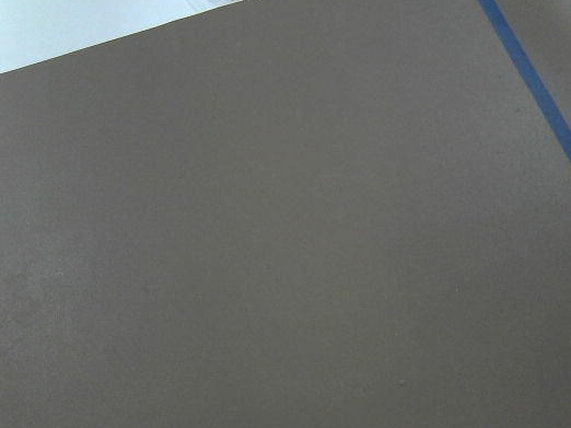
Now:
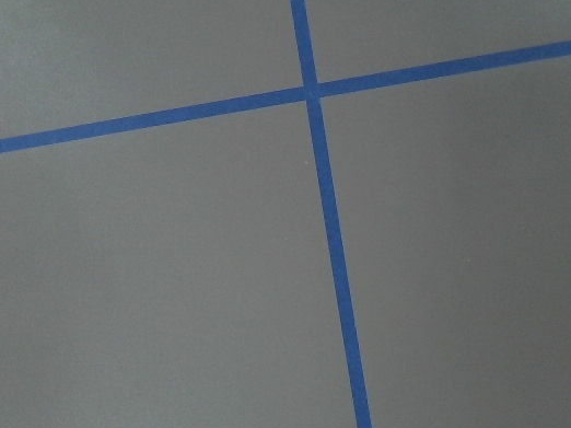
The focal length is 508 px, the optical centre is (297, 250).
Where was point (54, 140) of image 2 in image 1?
out of view
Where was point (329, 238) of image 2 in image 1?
out of view
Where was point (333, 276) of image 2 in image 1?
out of view
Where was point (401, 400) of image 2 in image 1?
out of view
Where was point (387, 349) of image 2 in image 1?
out of view
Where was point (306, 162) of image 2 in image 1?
out of view
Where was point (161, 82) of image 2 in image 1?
out of view
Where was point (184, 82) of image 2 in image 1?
out of view
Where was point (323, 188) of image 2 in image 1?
out of view
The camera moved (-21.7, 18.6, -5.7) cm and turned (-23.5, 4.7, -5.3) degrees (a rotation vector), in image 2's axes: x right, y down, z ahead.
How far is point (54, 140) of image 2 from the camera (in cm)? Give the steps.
Same point in image 1: out of view, so can't triangulate
Depth by eye ≈ 36.9 cm
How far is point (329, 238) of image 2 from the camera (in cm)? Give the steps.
Same point in image 1: out of view, so can't triangulate
Depth by eye ≈ 35.8 cm
